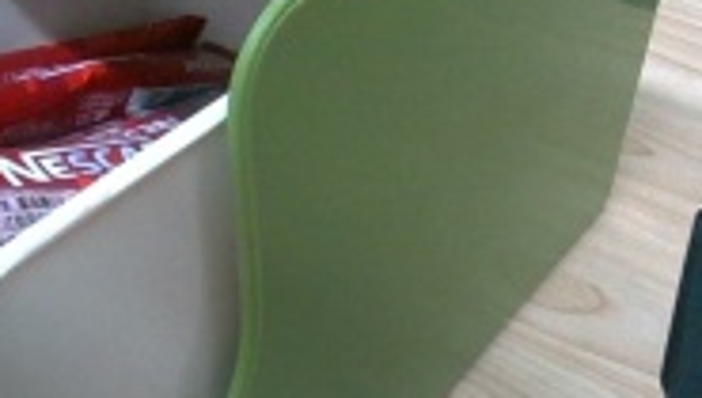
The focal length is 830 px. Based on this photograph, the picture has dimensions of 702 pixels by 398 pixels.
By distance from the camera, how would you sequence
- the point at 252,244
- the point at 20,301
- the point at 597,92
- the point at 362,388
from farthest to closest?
the point at 597,92 > the point at 362,388 > the point at 252,244 > the point at 20,301

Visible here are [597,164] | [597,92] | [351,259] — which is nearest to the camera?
[351,259]

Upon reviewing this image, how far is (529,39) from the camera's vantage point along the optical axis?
0.492 feet

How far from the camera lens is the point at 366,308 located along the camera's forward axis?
14.1 centimetres

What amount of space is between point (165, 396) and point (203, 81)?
104mm

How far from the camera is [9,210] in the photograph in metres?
0.143

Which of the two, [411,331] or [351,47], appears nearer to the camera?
[351,47]

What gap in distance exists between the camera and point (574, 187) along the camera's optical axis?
21.1cm

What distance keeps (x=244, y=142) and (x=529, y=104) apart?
0.083m

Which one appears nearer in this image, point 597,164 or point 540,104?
point 540,104

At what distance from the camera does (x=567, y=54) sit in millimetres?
168

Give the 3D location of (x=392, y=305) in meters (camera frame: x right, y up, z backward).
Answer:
(0.007, -0.019, -0.150)

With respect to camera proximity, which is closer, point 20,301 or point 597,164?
point 20,301

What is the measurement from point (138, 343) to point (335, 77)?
1.59 inches

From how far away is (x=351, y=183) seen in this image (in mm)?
119

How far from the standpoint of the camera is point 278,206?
10.6 centimetres

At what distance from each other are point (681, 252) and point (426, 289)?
10.8cm

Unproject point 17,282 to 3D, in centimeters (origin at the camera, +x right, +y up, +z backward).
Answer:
(-3.2, -0.8, -7.7)

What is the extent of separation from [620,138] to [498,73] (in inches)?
3.62

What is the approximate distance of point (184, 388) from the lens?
121mm

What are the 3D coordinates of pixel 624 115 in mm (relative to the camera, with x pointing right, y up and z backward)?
(68, 21, -220)

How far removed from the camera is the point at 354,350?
14.4 centimetres

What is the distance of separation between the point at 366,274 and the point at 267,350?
0.079ft
